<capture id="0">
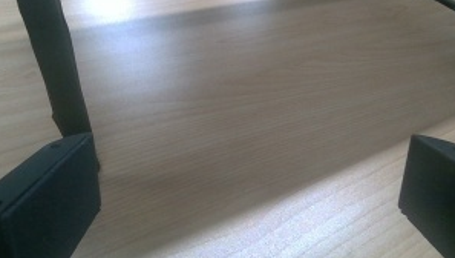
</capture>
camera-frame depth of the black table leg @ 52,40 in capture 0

10.3 centimeters.

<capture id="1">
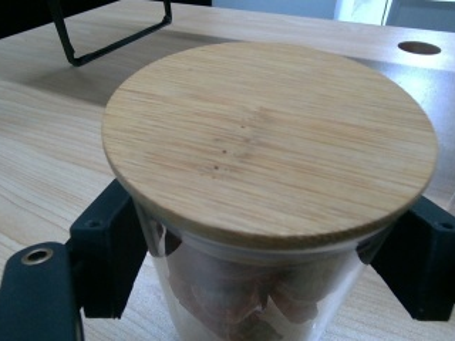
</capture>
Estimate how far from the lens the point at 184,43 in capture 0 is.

26.0 centimeters.

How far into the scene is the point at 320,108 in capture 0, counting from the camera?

22.4 centimeters.

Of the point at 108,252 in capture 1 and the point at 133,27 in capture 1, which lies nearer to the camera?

The point at 108,252 in capture 1.

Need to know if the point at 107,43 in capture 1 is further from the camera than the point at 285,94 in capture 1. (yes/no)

Yes.

